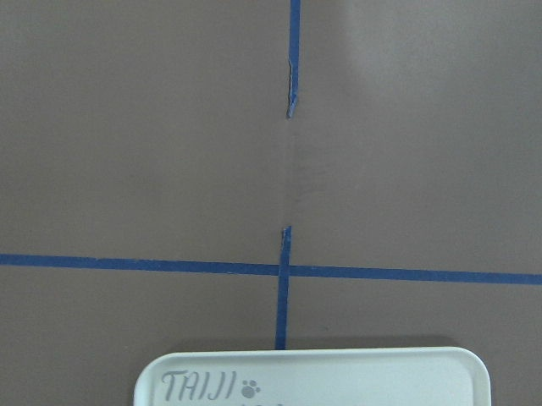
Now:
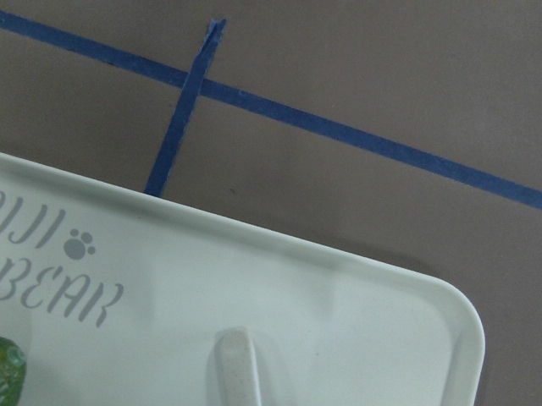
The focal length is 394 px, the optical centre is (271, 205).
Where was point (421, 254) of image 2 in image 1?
[441, 332]
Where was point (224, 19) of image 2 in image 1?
[290, 226]
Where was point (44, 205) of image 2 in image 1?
[222, 372]
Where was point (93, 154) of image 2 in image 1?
[239, 331]
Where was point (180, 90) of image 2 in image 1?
[278, 276]
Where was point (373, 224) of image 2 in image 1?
[410, 323]
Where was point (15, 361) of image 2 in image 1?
out of view
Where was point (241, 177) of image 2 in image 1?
[328, 318]
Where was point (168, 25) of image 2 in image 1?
[258, 239]
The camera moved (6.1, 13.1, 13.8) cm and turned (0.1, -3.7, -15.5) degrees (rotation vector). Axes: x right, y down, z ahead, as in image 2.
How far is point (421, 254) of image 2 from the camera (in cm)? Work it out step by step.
In image 1: (441, 332)
Lens distortion: small
Corrected for the turn = (441, 332) rotated by (-0.1, 3.7, 15.5) degrees = (430, 382)
Disparity in y = 382 - 254 = 128 px
Pixels from centre = 382 - 205 = 177 px
Depth = (focal length · move down - pixels from centre · move ahead) / disparity = (394 · 13.1 - 177 · 13.8) / 128 = (5161.4 - 2442.6) / 128 = 2718.8 / 128 = 21.2 cm
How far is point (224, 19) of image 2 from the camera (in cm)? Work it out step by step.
In image 1: (290, 226)
Lens distortion: small
Corrected for the turn = (290, 226) rotated by (-0.1, 3.7, 15.5) degrees = (309, 235)
Disparity in y = 235 - 19 = 216 px
Pixels from centre = 235 - 205 = 30 px
Depth = (focal length · move down - pixels from centre · move ahead) / disparity = (394 · 13.1 - 30 · 13.8) / 216 = (5161.4 - 414) / 216 = 4747.4 / 216 = 22.0 cm
